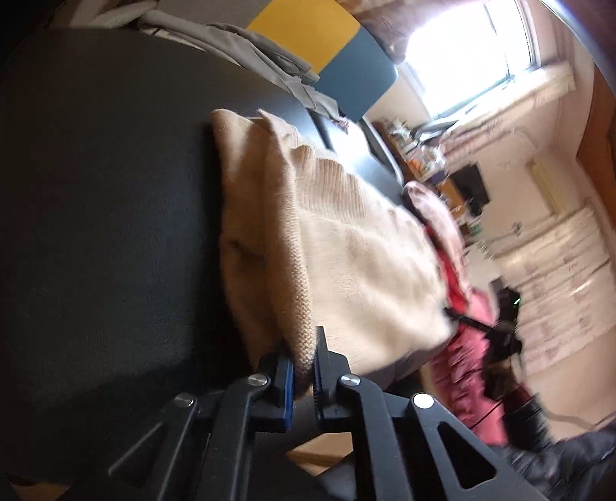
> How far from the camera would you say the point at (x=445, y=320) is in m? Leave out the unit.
0.330
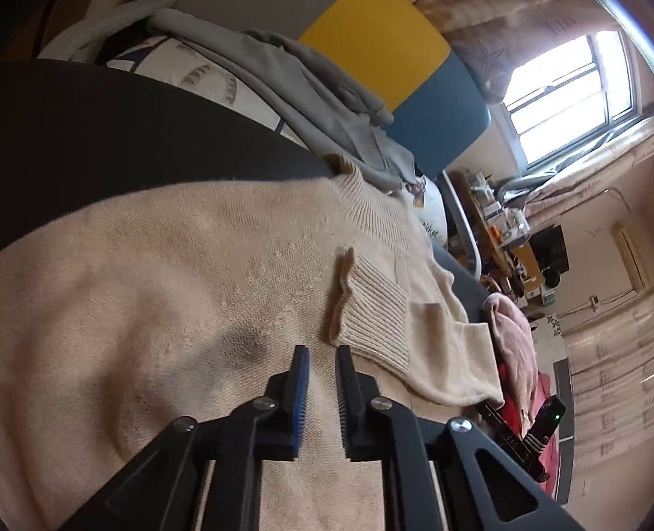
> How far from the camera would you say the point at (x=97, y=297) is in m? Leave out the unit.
0.087
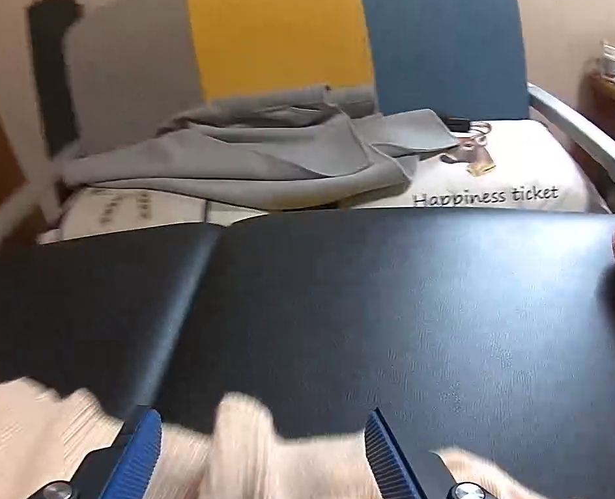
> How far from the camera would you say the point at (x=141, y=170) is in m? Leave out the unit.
0.732
